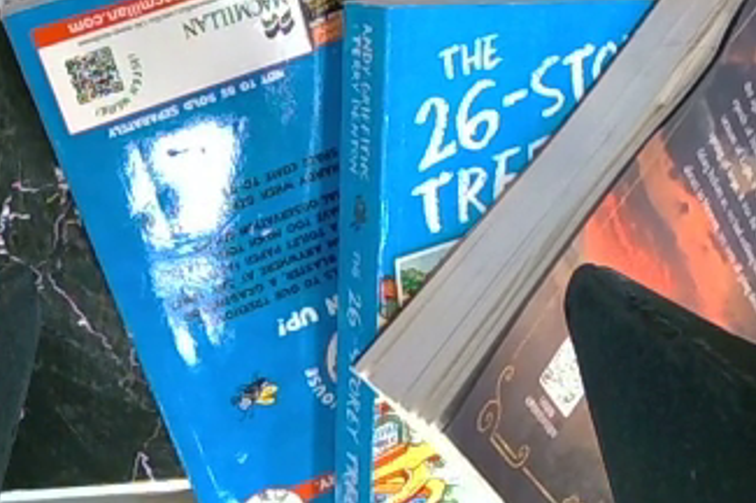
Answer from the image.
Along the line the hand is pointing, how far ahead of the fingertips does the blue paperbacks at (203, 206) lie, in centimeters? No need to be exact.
7 cm

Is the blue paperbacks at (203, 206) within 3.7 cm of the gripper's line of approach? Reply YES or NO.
NO

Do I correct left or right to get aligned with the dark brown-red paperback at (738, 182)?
Right

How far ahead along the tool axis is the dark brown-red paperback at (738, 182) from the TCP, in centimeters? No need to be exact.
8 cm

